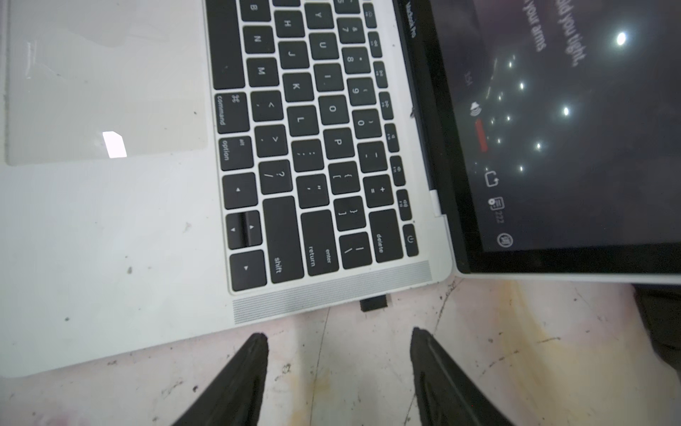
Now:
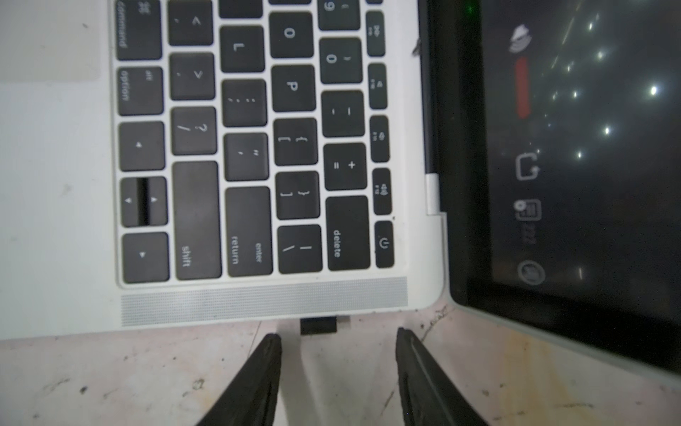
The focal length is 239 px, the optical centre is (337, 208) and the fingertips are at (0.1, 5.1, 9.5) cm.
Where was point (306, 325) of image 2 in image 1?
[366, 304]
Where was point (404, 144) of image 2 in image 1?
[413, 172]
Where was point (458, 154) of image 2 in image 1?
[448, 176]
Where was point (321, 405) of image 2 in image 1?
[379, 370]
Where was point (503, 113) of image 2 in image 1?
[473, 149]
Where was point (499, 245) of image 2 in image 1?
[483, 228]
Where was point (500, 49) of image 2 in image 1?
[465, 115]
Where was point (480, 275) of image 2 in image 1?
[475, 249]
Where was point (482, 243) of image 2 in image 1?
[473, 229]
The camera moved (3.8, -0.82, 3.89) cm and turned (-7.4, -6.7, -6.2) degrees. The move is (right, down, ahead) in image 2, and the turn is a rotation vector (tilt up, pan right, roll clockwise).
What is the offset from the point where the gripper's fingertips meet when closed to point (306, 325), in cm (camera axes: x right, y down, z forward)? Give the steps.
In image 1: (366, 304)
Lens distortion: small
Without the rotation = (366, 304) rotated by (7.4, 6.7, 6.2) degrees = (384, 275)
Shift in x = 384 - 306 = 78 px
Pixels from centre = 384 - 337 = 47 px
Depth = (focal length * move right - pixels from centre * move ahead) / shift = (239 * 3.8 - 47 * 3.89) / 78 = (908.2 - 182.83) / 78 = 725.37 / 78 = 9.3 cm
Right of the camera ~ -1.2 cm
Down from the camera ~ 4.3 cm
Offset = (right, down, depth) - fingertips = (-1.2, 4.3, 9.3) - (0.1, 5.1, 9.5) = (-1.3, -0.8, -0.2) cm
Is that point where the fingertips would close? yes
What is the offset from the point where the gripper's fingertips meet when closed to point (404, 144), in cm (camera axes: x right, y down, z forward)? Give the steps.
In image 1: (413, 172)
Lens distortion: small
Without the rotation = (413, 172) rotated by (7.4, 6.7, 6.2) degrees = (453, 148)
Shift in x = 453 - 404 = 49 px
Pixels from centre = 453 - 337 = 116 px
Depth = (focal length * move right - pixels from centre * move ahead) / shift = (239 * 3.8 - 116 * 3.89) / 49 = (908.2 - 451.24) / 49 = 456.96 / 49 = 9.3 cm
Right of the camera ~ 2.6 cm
Down from the camera ~ -2.3 cm
Offset = (right, down, depth) - fingertips = (2.6, -2.3, 9.3) - (0.1, 5.1, 9.5) = (2.5, -7.4, -0.2) cm
Is that point where the fingertips would close? no
